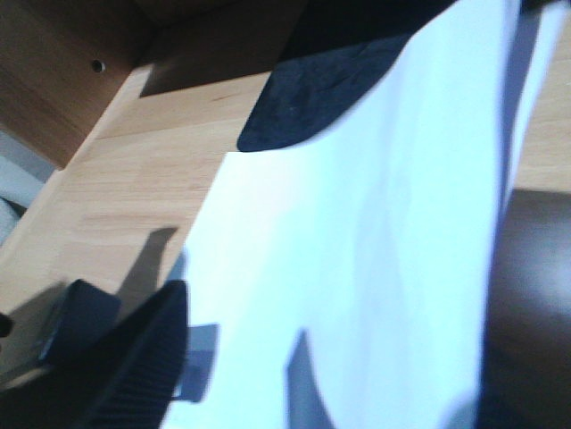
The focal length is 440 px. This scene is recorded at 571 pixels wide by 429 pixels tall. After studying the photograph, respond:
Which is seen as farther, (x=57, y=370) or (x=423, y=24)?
(x=423, y=24)

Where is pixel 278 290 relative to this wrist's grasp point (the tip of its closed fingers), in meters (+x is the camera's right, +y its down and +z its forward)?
(-0.003, 0.012, 0.089)

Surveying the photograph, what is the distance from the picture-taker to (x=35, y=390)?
2.75 inches

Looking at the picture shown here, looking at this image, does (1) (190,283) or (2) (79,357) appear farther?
(1) (190,283)

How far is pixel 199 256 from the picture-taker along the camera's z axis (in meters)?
0.259

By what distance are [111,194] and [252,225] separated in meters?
0.197

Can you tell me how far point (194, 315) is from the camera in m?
0.234

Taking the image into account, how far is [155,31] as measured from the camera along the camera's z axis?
0.536 m

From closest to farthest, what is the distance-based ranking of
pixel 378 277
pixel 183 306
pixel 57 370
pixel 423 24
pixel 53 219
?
1. pixel 57 370
2. pixel 183 306
3. pixel 378 277
4. pixel 423 24
5. pixel 53 219

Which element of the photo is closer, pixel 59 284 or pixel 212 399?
pixel 212 399

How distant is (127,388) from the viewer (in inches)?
2.80

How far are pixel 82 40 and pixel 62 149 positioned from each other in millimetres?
115

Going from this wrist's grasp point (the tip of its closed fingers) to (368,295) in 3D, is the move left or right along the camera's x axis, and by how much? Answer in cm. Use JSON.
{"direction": "right", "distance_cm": 3.4}

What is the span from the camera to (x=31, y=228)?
17.41 inches

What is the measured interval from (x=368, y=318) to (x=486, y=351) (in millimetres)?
43

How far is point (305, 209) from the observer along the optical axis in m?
0.228

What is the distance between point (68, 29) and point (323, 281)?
0.402 m

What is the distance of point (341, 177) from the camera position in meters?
0.225

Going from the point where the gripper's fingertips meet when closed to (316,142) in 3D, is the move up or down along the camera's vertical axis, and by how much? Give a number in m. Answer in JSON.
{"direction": "up", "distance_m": 0.064}

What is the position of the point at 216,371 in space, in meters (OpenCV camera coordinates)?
(-0.032, 0.079, 0.207)

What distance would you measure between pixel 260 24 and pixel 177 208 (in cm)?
19.9

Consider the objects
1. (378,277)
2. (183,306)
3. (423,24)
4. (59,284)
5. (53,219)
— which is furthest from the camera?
(53,219)

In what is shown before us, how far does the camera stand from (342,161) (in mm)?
231

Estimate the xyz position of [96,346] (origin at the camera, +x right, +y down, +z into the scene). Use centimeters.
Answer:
(-3.6, 2.8, 8.6)

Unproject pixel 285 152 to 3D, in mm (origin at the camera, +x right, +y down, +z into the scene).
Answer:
(0, -30, 266)

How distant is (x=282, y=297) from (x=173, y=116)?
257 millimetres

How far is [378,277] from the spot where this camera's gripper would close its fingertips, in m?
0.071
